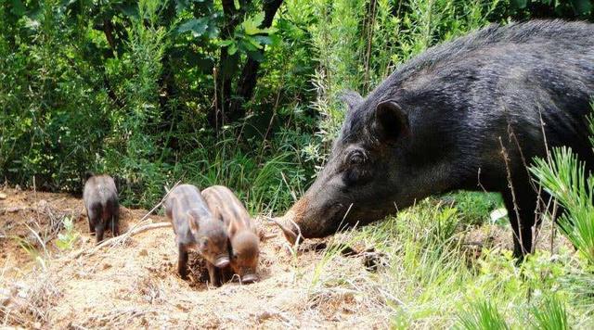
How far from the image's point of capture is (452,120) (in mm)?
5824

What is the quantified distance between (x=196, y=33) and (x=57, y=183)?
1895 mm

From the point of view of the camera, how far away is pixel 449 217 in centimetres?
658

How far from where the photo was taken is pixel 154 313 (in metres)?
4.95

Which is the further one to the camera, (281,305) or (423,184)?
(423,184)

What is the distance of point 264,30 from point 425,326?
13.0ft

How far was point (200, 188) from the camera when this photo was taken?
7.98 meters

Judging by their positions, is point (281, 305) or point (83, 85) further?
point (83, 85)

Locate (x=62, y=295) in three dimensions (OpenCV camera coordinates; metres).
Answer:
(-1.39, 0.77, 5.20)

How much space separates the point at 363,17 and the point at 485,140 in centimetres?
246

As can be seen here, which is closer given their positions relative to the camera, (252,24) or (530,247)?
(530,247)

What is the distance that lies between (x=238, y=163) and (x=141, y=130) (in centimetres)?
96

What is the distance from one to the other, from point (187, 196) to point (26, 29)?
2.61 meters

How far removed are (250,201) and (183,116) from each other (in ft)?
4.38

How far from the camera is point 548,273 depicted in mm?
4172

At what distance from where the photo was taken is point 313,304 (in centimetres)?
507

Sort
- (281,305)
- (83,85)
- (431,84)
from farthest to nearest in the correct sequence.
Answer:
1. (83,85)
2. (431,84)
3. (281,305)

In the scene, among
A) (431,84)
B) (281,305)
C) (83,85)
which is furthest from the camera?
(83,85)

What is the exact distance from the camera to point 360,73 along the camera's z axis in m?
7.50

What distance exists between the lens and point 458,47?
6.14 meters

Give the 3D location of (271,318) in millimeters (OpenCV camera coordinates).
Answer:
(-142, 855, 4875)

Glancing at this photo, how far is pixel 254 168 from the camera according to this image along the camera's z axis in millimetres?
8242

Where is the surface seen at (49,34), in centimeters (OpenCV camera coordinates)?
(-210, -111, 745)
